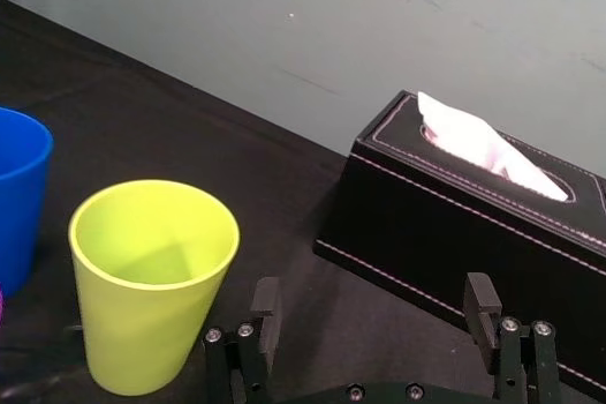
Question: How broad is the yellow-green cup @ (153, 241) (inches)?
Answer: 2.2 inches

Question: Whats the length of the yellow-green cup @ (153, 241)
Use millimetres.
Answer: 92 millimetres

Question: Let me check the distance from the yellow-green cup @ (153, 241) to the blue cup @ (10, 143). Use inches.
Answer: 3.5 inches

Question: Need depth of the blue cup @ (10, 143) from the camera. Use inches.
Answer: 8.8 inches

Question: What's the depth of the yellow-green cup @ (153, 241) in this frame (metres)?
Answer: 0.217 metres

